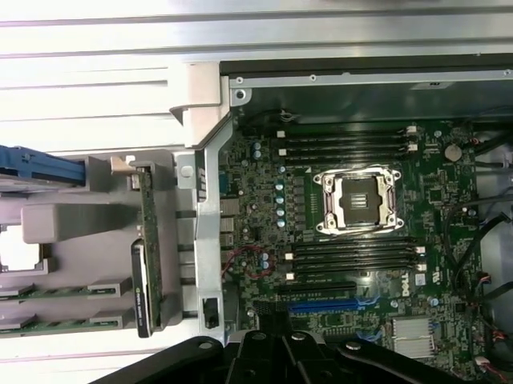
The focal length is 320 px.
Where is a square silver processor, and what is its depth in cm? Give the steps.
Pixel: (358, 194)
Opposite edges: (324, 201), (395, 198)
Size in the image = √((395 - 324)² + (201 - 198)²) = 71 px
Physical size ≈ 8.3 cm
Distance = focal length × physical size / size in the image = 320 × 8.3 / 71 = 37.4 cm
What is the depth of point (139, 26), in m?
0.381
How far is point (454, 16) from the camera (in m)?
0.388
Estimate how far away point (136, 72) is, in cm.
38.0
